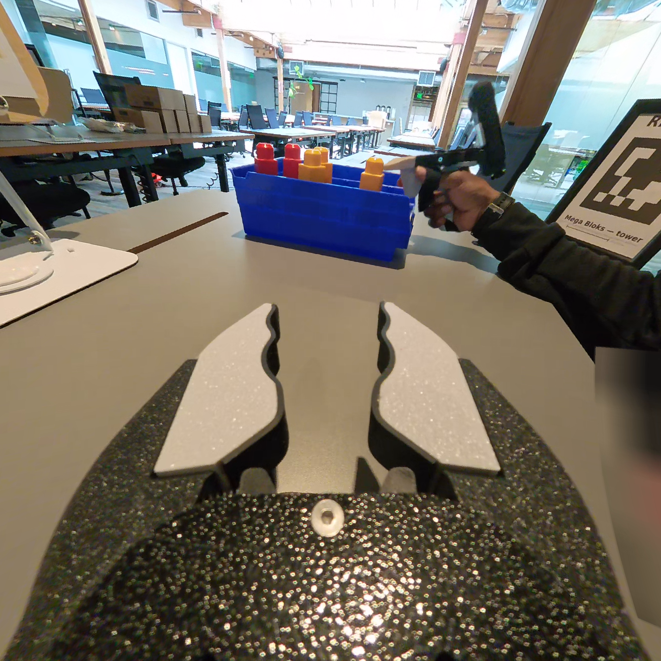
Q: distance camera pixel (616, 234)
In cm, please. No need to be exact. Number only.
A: 61
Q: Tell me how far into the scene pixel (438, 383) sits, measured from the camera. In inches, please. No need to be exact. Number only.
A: 3
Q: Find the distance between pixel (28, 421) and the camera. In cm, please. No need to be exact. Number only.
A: 19
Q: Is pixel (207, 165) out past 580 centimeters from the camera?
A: no
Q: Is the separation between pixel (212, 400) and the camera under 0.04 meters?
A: no
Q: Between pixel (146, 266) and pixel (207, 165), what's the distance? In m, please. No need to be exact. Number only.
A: 5.04
